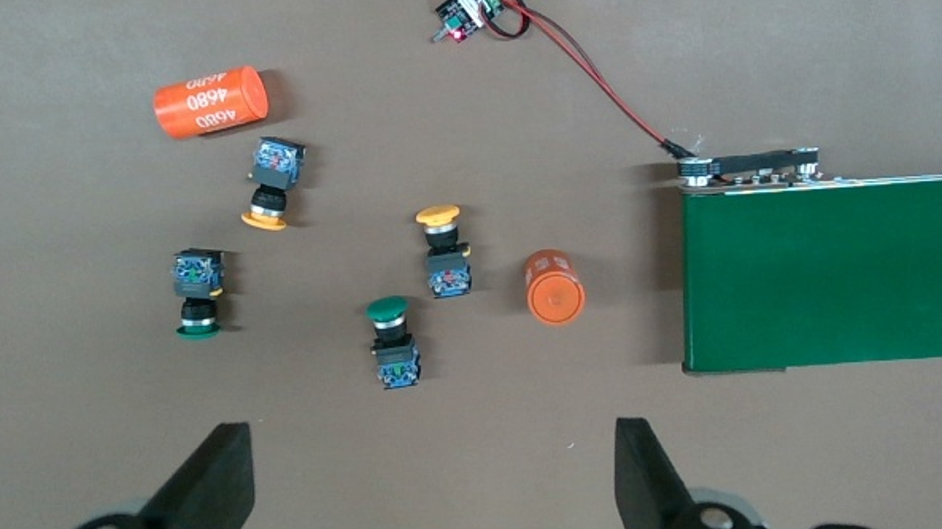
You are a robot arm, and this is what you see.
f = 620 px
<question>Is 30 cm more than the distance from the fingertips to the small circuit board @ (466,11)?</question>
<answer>no</answer>
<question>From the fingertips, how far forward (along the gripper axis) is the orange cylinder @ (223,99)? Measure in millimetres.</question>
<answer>350 mm</answer>
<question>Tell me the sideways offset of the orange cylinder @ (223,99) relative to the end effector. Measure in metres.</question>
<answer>left by 0.199 m</answer>
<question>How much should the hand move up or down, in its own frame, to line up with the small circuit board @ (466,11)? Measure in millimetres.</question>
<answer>up by 191 mm</answer>
